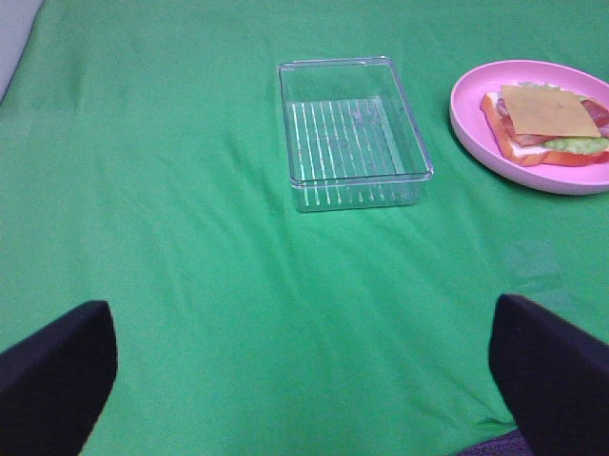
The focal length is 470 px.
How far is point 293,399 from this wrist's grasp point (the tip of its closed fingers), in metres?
0.251

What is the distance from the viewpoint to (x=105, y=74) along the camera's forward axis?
1.962 ft

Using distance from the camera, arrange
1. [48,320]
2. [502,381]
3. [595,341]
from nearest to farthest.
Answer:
[595,341]
[502,381]
[48,320]

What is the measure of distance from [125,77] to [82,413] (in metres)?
0.562

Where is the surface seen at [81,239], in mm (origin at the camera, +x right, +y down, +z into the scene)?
(-204, 30, 436)

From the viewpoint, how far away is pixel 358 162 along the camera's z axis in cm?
50.2

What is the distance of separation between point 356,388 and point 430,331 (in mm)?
78

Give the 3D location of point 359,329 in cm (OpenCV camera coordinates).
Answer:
(4.6, 9.9, 38.1)

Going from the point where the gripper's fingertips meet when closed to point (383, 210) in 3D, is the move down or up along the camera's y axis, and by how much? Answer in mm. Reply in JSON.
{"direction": "up", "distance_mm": 28}

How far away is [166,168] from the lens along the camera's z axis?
1.623ft

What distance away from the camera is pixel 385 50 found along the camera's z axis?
0.639 m

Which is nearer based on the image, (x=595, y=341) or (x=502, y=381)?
(x=595, y=341)

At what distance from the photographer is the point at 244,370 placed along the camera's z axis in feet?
1.181

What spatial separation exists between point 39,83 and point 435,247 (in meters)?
0.509

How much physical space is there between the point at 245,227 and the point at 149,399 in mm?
167

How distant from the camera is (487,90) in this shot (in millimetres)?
572

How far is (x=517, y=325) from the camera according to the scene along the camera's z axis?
4.27 inches

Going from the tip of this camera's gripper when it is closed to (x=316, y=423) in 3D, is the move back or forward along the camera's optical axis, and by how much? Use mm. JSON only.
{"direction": "forward", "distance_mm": 216}

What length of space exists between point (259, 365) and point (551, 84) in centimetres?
48.2

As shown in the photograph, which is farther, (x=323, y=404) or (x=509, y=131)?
(x=509, y=131)

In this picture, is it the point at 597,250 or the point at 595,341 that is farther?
the point at 597,250

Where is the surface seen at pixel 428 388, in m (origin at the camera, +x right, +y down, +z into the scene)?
(0.094, 0.135, 0.353)

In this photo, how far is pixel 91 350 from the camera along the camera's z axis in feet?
0.351

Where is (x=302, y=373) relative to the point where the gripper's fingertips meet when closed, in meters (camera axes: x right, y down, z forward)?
(0.000, 0.095, 0.237)

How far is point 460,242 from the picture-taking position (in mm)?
437

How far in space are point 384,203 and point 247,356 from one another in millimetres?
196

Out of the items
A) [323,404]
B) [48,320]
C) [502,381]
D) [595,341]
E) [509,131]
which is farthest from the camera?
[509,131]
